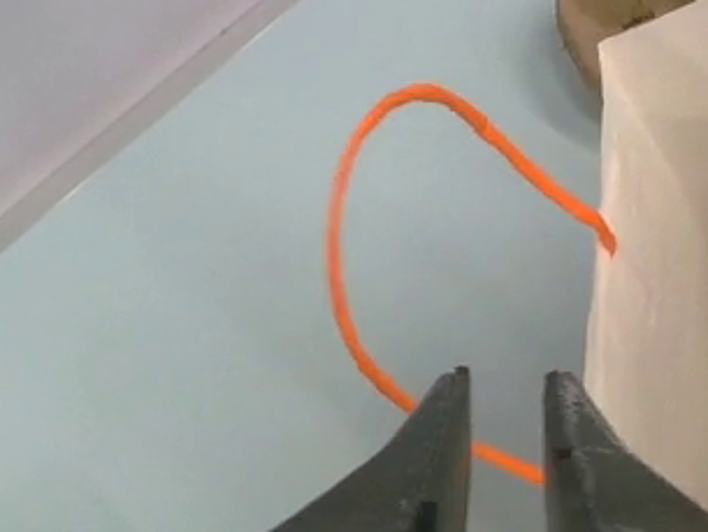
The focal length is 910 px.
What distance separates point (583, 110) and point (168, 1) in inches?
10.43

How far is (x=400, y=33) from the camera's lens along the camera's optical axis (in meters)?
0.590

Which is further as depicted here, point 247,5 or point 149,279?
point 247,5

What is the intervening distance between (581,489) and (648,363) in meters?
0.190

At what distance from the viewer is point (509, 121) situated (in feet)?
1.789

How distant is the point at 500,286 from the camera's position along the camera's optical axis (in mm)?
504

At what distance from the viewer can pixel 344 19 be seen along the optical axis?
1.979 feet

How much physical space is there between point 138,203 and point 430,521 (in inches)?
20.28

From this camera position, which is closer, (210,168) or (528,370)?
(528,370)

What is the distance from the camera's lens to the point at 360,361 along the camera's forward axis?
1.633 feet

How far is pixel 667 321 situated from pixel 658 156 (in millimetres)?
57

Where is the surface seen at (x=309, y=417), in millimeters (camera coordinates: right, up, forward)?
(-22, -81, 499)

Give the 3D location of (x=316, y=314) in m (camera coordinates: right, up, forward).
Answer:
(-0.019, -0.028, 0.522)

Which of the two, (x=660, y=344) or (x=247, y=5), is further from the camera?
(x=247, y=5)

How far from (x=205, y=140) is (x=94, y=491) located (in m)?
0.217

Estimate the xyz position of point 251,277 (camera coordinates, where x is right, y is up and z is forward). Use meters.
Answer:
(-0.057, -0.007, 0.541)

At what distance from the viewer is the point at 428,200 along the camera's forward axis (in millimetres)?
536

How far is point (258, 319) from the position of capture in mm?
529

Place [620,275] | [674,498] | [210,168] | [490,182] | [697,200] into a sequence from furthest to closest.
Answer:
[210,168] → [490,182] → [697,200] → [620,275] → [674,498]

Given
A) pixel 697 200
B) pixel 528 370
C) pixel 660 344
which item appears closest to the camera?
pixel 660 344

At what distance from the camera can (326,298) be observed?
0.525 meters

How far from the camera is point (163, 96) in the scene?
2.003 ft

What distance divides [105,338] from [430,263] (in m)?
0.190
